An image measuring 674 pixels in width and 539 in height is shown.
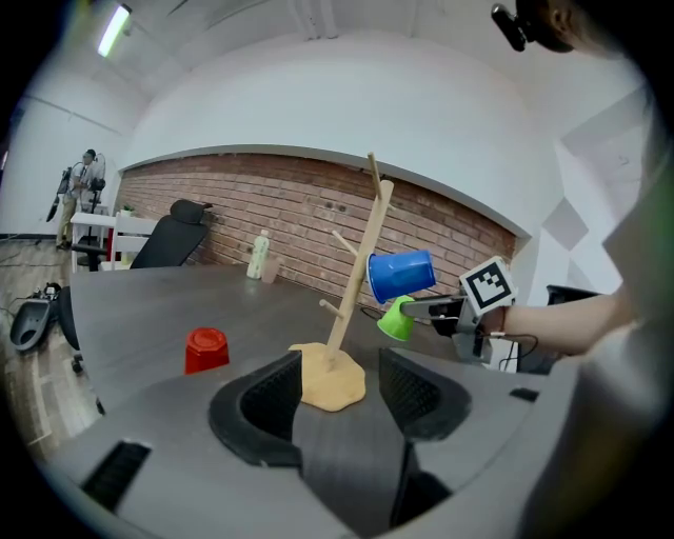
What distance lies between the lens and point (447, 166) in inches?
23.27

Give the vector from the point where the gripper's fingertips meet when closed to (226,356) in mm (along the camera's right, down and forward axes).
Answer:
(-146, 53, 46)

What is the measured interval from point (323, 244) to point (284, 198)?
356 millimetres

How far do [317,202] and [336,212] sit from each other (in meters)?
0.118

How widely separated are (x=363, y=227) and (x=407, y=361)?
763 mm

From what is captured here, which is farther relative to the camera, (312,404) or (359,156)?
(359,156)

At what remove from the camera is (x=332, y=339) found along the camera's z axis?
248mm

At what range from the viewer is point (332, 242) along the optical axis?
808 millimetres

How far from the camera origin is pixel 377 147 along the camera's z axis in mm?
625

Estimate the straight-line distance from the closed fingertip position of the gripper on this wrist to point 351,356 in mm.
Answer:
276

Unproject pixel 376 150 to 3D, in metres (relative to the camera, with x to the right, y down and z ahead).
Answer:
(0.171, -0.559, 0.627)

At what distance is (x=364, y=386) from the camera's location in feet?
0.817

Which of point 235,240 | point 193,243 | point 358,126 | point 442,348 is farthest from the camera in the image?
point 235,240

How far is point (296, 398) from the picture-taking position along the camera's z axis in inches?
3.12

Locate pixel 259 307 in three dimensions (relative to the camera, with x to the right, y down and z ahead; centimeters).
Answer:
(-23.7, 11.4, 43.4)

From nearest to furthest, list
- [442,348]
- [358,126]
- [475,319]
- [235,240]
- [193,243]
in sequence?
[475,319]
[442,348]
[358,126]
[193,243]
[235,240]

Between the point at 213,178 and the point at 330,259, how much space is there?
3.529ft

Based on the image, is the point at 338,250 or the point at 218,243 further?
the point at 218,243

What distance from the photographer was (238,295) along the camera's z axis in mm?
459

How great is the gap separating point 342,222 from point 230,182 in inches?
32.85

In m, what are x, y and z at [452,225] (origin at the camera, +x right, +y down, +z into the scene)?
(0.601, -0.235, 0.730)

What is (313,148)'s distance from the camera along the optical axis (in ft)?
2.182

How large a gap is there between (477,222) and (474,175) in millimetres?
267

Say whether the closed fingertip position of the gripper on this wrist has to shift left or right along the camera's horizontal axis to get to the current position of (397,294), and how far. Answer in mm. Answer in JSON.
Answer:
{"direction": "right", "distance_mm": 66}

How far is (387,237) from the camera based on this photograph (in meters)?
0.775

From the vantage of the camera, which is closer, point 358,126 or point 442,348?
point 442,348

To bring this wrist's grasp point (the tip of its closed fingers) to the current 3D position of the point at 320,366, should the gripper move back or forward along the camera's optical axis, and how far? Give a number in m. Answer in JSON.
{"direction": "forward", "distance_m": 0.149}
